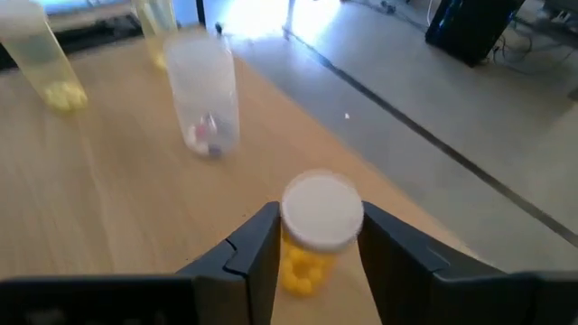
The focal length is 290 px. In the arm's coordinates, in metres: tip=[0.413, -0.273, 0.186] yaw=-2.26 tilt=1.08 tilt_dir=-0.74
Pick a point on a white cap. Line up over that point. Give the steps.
White cap: pixel (321, 206)
Where the gripper would land: (323, 211)
Error right in the picture ≈ -0.004 m
Error up in the picture ≈ -0.010 m
Picture right, in the arm's axes = (cos(yaw), sin(yaw)) = (cos(-2.26), sin(-2.26)) = (-0.636, -0.772)
Picture up, in the arm's axes = (-sin(yaw), cos(yaw)) = (0.772, -0.636)
Move = error right × picture right + error up × picture up = -0.004 × (-0.636, -0.772) + (-0.010) × (0.772, -0.636) = (-0.005, 0.009) m
Target = tip + move = (0.413, -0.273) + (-0.005, 0.009) = (0.408, -0.264) m
Length of the move = √((-0.005)² + 0.009²) = 0.010 m
Lined up before the move (within 0.02 m)? 0.010 < 0.02, so yes
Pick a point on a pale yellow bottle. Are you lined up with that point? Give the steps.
Pale yellow bottle: pixel (29, 41)
Where the gripper would land: (323, 211)
Error right in the picture ≈ -0.151 m
Error up in the picture ≈ 0.088 m
Picture right, in the arm's axes = (cos(yaw), sin(yaw)) = (cos(-2.26), sin(-2.26)) = (-0.636, -0.772)
Picture up, in the arm's axes = (-sin(yaw), cos(yaw)) = (0.772, -0.636)
Move = error right × picture right + error up × picture up = -0.151 × (-0.636, -0.772) + 0.088 × (0.772, -0.636) = (0.164, 0.061) m
Target = tip + move = (0.413, -0.273) + (0.164, 0.061) = (0.577, -0.212) m
Length of the move = √(0.164² + 0.061²) = 0.175 m
Lined up (within 0.02 m)? 0.175 ≥ 0.02, so no
